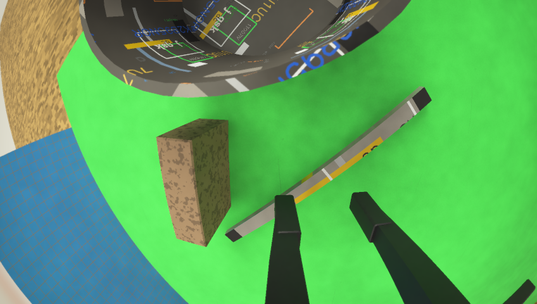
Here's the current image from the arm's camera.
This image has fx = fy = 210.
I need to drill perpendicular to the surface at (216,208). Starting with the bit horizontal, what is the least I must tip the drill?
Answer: ~0 deg
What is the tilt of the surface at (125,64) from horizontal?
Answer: ~82 deg
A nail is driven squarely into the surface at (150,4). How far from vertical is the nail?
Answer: ~77 deg
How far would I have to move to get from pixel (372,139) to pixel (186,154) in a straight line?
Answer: ~10.2 cm
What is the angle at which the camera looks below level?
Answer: ~68 deg
